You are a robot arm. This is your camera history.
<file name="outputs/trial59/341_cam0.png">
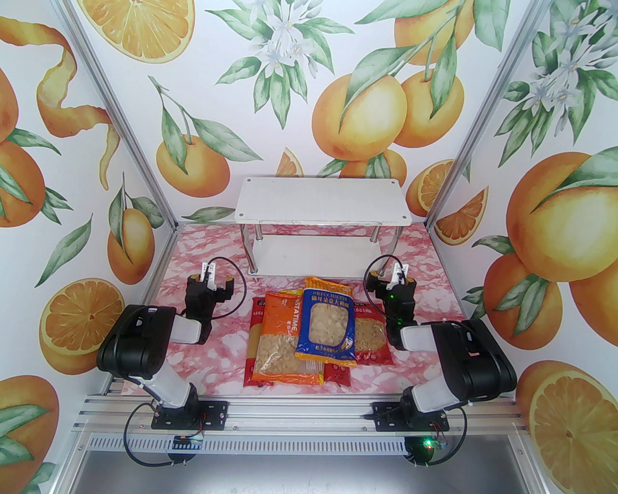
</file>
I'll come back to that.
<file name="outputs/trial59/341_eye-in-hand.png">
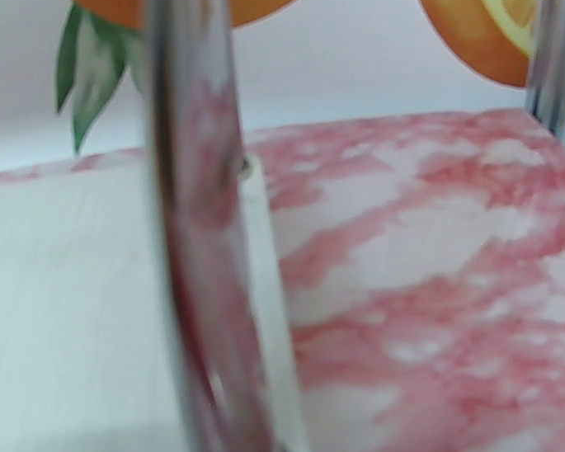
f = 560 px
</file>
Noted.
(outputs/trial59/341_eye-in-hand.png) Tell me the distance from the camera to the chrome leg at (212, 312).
Around 91 mm.
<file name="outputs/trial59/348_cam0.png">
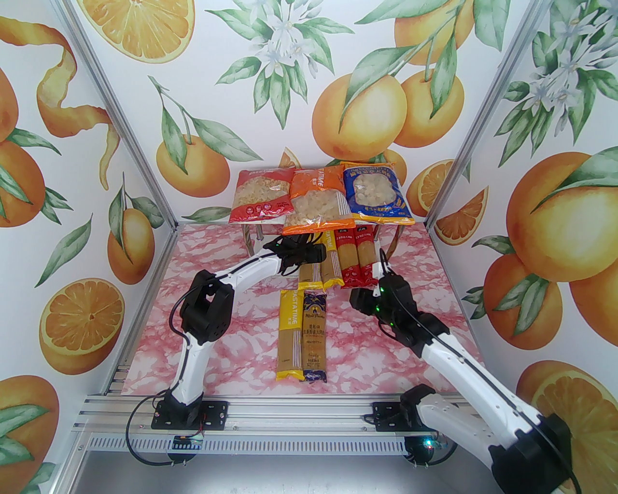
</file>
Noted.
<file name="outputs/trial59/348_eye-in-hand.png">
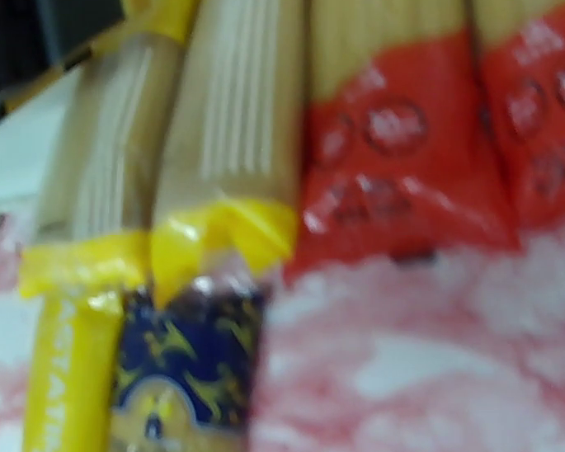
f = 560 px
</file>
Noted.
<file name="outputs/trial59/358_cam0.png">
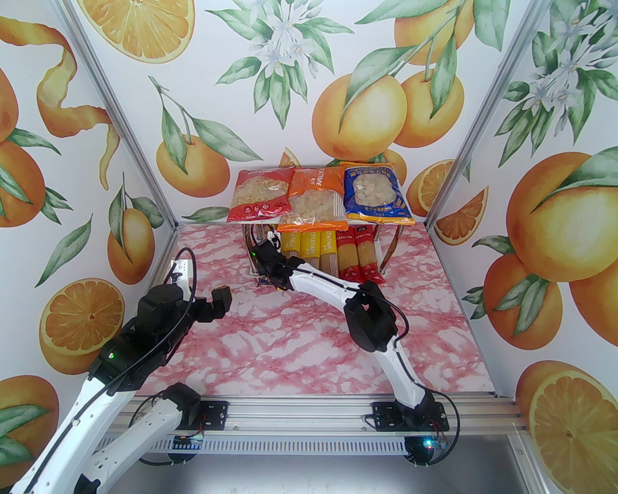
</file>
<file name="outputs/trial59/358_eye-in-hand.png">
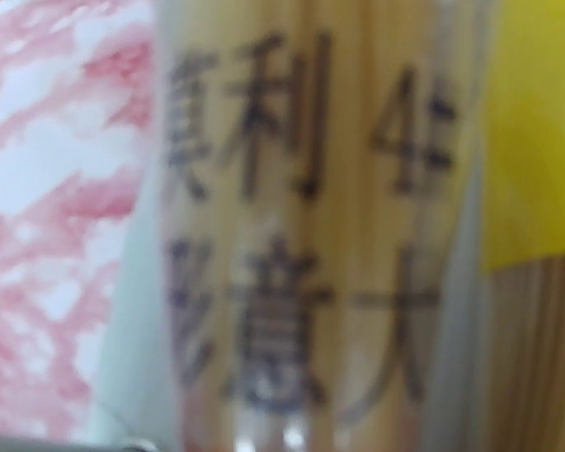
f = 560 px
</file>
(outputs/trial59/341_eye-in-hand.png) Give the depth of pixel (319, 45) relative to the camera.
Around 430 mm.
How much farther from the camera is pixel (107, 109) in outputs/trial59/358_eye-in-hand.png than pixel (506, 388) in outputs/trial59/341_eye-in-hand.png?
52 mm.
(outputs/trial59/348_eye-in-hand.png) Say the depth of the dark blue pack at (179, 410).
Around 254 mm.
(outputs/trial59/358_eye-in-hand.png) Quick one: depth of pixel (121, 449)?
Around 133 mm.
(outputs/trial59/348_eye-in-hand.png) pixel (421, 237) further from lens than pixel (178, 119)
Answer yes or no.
No.
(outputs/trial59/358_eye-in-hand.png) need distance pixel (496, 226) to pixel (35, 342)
Around 211 mm.
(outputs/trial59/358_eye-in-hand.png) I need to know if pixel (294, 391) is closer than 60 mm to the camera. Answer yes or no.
Yes.
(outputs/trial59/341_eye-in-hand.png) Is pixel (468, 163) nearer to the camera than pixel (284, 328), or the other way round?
Pixel (284, 328).
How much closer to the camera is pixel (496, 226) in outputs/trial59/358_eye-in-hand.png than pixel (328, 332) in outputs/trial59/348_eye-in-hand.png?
148 mm.
